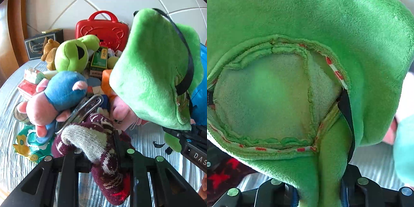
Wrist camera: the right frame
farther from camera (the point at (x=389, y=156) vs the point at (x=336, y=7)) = the point at (x=389, y=156)
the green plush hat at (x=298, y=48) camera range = 0.076 m
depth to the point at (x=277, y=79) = 0.079 m
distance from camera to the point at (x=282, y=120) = 0.082 m
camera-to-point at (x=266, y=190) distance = 0.064 m
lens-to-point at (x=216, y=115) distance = 0.076 m
